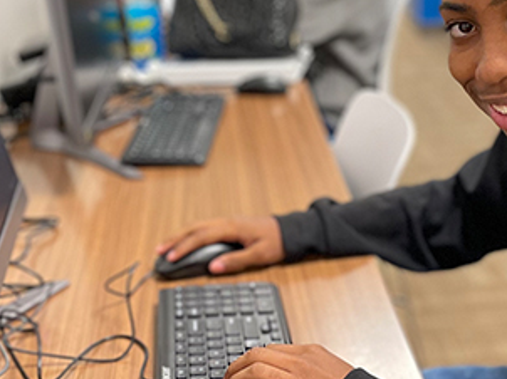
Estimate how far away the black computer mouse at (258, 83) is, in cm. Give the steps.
Edges: (237, 85), (288, 87)
Physical size ~ 12.0 cm
Apparent size = sqrt((288 - 237)**2 + (87 - 85)**2) = 51 px
Focal length ~ 820 px
Distance from the camera = focal length * physical size / apparent size = 820 * 12.0 / 51 = 192.9 cm
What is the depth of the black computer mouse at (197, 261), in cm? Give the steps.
Edges: (154, 267), (241, 247)
Physical size ~ 12.5 cm
Apparent size = sqrt((241 - 154)**2 + (267 - 247)**2) = 89 px
Distance from the camera = focal length * physical size / apparent size = 820 * 12.5 / 89 = 115.2 cm
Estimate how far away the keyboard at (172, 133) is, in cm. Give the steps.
Edges: (123, 162), (223, 98)
Physical size ~ 24.2 cm
Apparent size = sqrt((223 - 123)**2 + (162 - 98)**2) = 119 px
Distance from the camera = focal length * physical size / apparent size = 820 * 24.2 / 119 = 166.8 cm
